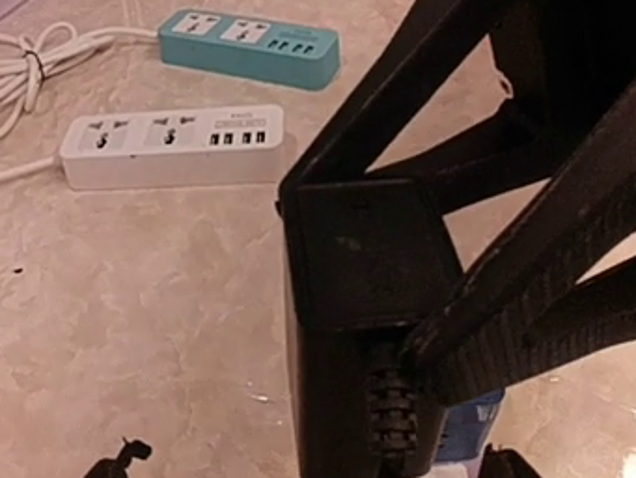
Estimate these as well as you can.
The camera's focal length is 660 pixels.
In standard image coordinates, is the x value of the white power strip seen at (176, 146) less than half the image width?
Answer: yes
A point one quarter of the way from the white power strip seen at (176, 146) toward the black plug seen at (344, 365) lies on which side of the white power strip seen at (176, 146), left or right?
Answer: right
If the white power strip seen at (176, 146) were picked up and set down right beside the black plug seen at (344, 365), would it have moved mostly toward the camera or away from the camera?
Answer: toward the camera
